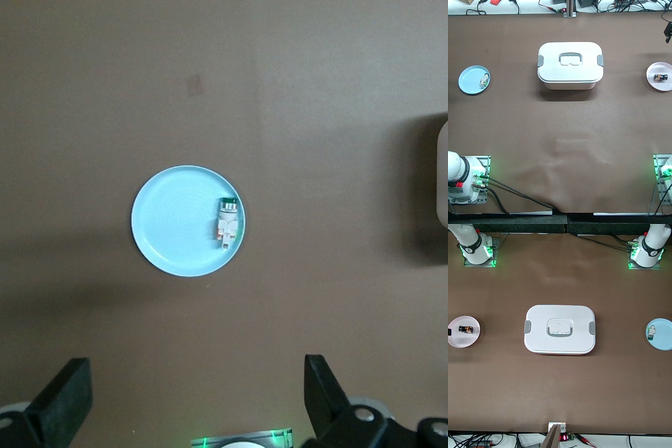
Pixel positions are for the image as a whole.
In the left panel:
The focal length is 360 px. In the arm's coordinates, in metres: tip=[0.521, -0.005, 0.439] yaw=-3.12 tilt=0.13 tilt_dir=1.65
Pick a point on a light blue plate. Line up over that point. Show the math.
Light blue plate: pixel (173, 225)
Going straight down, the gripper lands at: (213, 207)
Offset right in the picture ≈ -0.066 m
Offset up in the picture ≈ -0.028 m
Picture right, in the arm's axes = (cos(yaw), sin(yaw)) = (cos(-3.12), sin(-3.12)) = (-1.000, -0.022)
Picture up, in the arm's axes = (-sin(yaw), cos(yaw)) = (0.022, -1.000)
Move = offset right × picture right + offset up × picture up = -0.066 × (-1.000, -0.022) + (-0.028) × (0.022, -1.000) = (0.065, 0.029) m
Target = tip + move = (0.521, -0.005) + (0.065, 0.029) = (0.586, 0.024) m
Length of the move = √(0.065² + 0.029²) = 0.071 m
Lined up before the move (within 0.02 m)? 0.071 ≥ 0.02, so no
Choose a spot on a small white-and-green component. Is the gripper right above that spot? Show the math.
Small white-and-green component: pixel (228, 225)
Going straight down, the gripper lands at: (213, 207)
Offset right in the picture ≈ 0.023 m
Offset up in the picture ≈ -0.024 m
Picture right, in the arm's axes = (cos(yaw), sin(yaw)) = (cos(-3.12), sin(-3.12)) = (-1.000, -0.022)
Picture up, in the arm's axes = (-sin(yaw), cos(yaw)) = (0.022, -1.000)
Move = offset right × picture right + offset up × picture up = 0.023 × (-1.000, -0.022) + (-0.024) × (0.022, -1.000) = (-0.024, 0.023) m
Target = tip + move = (0.521, -0.005) + (-0.024, 0.023) = (0.497, 0.018) m
Length of the move = √((-0.024)² + 0.023²) = 0.033 m
Lined up (within 0.02 m)? 0.033 ≥ 0.02, so no
